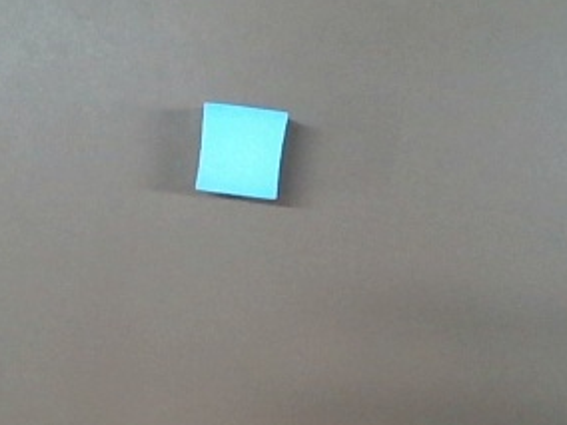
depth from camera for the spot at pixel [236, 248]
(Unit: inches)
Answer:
24.2 inches.
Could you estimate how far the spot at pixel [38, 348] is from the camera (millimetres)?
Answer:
611 millimetres.
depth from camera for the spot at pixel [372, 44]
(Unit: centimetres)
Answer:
61.0 centimetres.
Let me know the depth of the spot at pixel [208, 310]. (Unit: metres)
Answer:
0.615 metres.
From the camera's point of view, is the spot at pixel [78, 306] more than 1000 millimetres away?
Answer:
No.
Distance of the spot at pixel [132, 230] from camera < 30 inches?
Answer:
Yes.
